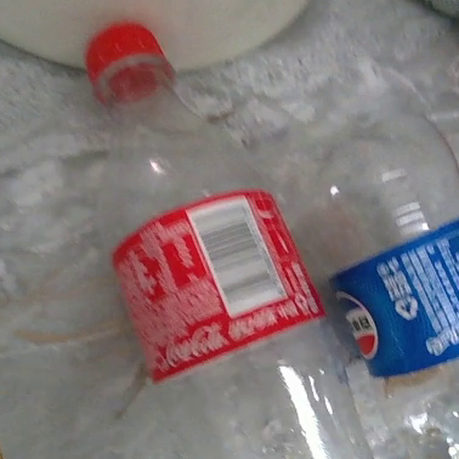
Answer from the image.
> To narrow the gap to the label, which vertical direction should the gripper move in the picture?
Up
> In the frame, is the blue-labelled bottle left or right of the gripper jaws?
Right
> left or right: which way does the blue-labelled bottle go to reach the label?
Left
